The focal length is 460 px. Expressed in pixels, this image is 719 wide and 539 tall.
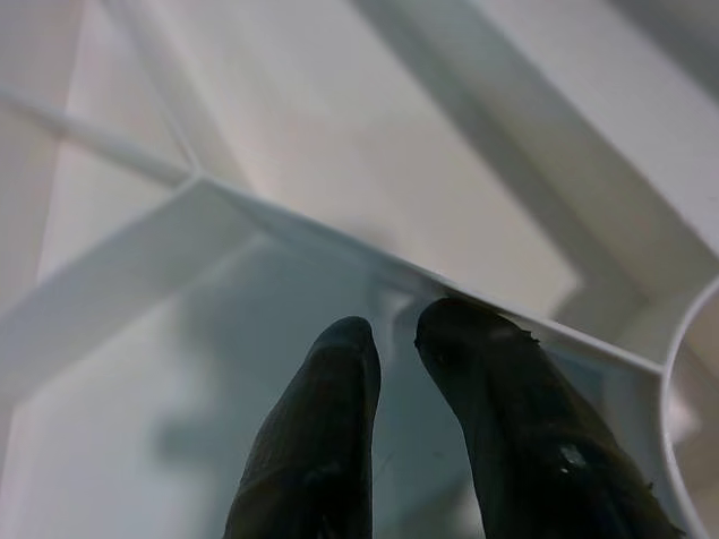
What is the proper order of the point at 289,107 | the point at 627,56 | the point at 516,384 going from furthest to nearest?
the point at 289,107 > the point at 627,56 > the point at 516,384

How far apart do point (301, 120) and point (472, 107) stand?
5.3cm

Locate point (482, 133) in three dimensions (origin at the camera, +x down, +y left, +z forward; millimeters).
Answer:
(-39, -36, 132)

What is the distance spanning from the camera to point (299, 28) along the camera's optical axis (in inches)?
6.14

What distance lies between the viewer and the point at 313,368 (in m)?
0.075

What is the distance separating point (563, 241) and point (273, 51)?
11.3cm

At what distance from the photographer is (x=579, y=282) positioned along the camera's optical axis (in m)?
0.122

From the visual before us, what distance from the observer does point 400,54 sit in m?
0.145

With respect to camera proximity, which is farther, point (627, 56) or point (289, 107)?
point (289, 107)

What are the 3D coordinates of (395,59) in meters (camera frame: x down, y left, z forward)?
(-0.067, -0.012, 0.145)

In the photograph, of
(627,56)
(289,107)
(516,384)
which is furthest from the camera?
(289,107)

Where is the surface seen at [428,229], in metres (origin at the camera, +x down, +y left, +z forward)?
(-0.011, -0.020, 0.130)

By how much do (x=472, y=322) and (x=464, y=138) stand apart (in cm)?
6.9

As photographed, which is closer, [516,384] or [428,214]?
[516,384]

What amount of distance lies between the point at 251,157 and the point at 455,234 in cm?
6.9

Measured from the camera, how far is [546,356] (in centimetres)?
7.7

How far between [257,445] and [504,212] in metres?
0.091

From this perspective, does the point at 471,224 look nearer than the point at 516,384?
No

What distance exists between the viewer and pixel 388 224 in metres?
0.132

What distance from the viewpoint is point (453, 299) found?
4.12 inches

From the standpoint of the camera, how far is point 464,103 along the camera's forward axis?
5.31 inches

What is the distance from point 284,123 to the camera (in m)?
0.148

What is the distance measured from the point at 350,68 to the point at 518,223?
0.074 m
